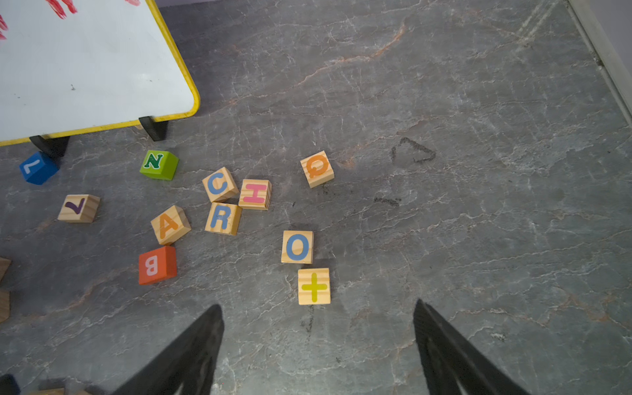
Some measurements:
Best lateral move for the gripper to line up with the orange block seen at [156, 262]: left.
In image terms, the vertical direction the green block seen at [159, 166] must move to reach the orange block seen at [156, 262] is down.
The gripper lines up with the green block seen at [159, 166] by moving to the left.
